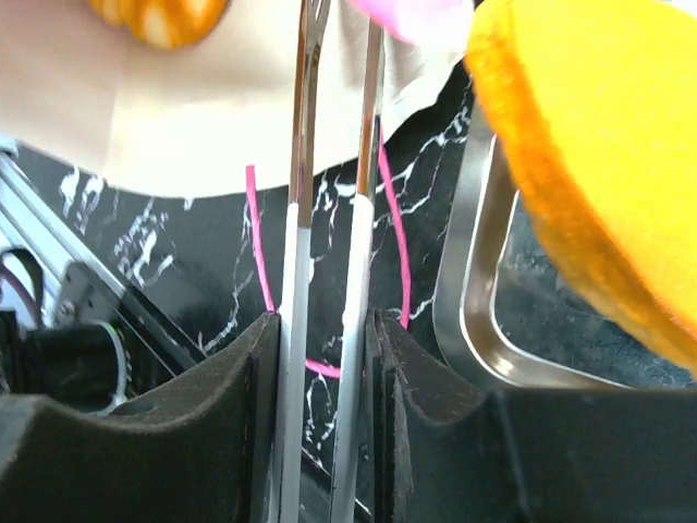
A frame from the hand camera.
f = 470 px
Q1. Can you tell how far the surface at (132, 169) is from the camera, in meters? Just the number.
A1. 0.232

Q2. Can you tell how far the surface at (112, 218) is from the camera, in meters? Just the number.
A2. 0.348

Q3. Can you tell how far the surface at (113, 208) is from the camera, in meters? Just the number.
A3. 0.347

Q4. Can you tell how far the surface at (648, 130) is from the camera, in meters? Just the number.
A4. 0.106

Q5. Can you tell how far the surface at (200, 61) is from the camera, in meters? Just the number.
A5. 0.255

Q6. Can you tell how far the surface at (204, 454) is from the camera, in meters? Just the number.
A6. 0.065

